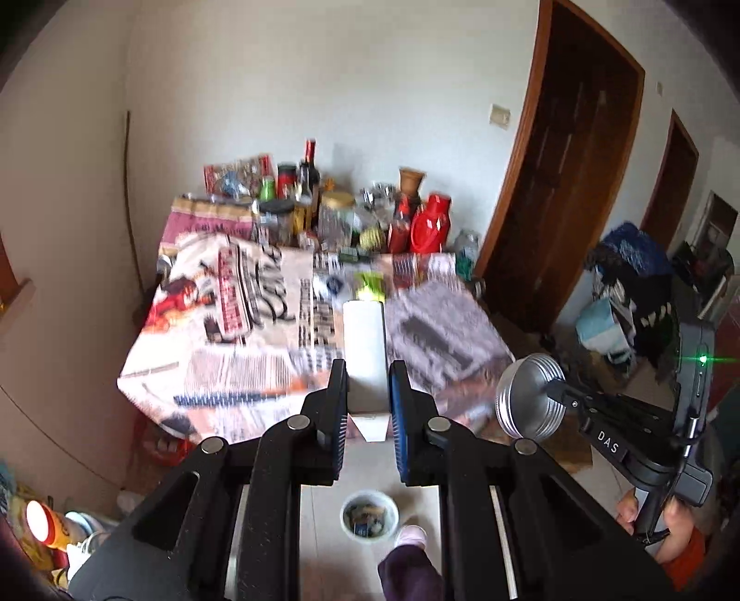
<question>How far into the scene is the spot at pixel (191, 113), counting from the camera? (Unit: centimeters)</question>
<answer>68.0 centimeters</answer>
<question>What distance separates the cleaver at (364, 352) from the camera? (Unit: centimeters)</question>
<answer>11.1 centimeters</answer>
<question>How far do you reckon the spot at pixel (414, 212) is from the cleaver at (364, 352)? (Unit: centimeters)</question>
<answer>72.8 centimeters</answer>
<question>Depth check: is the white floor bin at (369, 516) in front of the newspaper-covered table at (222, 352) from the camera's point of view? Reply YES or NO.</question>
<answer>NO</answer>
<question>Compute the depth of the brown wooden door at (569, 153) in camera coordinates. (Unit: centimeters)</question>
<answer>131.5 centimeters</answer>
